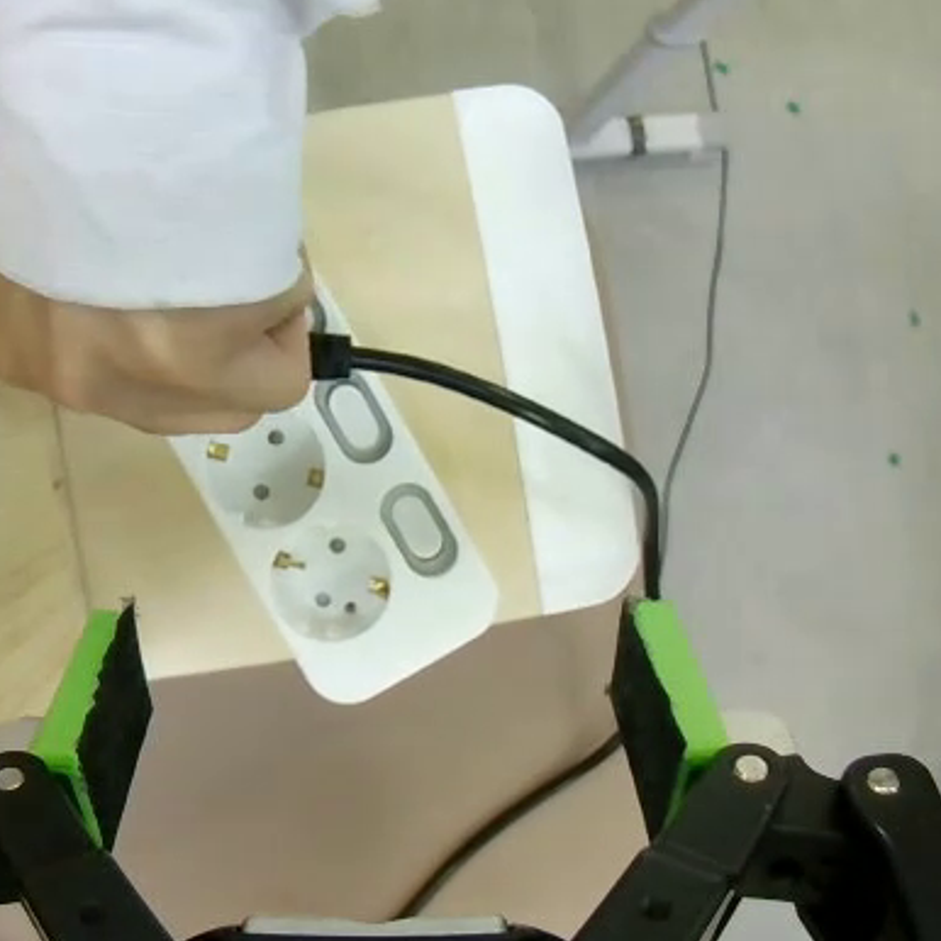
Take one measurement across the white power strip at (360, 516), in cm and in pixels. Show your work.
Real size ~ 6.8 cm
Edges: (249, 581), (433, 475)
Size in the image = sqrt((433 - 249)**2 + (581 - 475)**2) = 212 px
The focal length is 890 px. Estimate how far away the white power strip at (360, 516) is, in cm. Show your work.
Depth = focal length * real size / size in the image = 890 * 6.8 / 212 = 28.5 cm
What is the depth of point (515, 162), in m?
0.332
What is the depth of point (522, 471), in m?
0.325
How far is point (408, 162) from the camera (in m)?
0.331
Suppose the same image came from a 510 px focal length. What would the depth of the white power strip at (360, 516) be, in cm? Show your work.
Depth = focal length * real size / size in the image = 510 * 6.8 / 212 = 16.4 cm
